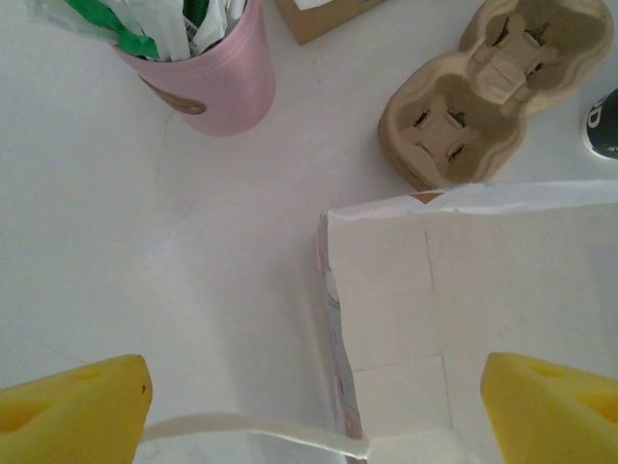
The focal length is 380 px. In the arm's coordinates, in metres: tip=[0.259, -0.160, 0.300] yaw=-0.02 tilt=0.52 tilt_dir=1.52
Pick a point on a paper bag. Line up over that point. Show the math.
Paper bag: pixel (483, 319)
Spot straight below the gripper: (310, 286)
Error right in the image ≈ 0.173 m
Error up in the image ≈ -0.036 m
Image right, in the arm's axes = (cos(yaw), sin(yaw)) = (cos(-0.02), sin(-0.02)) = (1.000, -0.020)
Image up, in the arm's axes = (-sin(yaw), cos(yaw)) = (0.020, 1.000)
Move = error right × image right + error up × image up = 0.173 × (1.000, -0.020) + (-0.036) × (0.020, 1.000) = (0.172, -0.039) m
New position = tip + move = (0.259, -0.160) + (0.172, -0.039) = (0.431, -0.199) m
Distance to move = √(0.172² + (-0.039)²) = 0.176 m
Lined up before moving (within 0.02 m)? 0.176 ≥ 0.02, so no
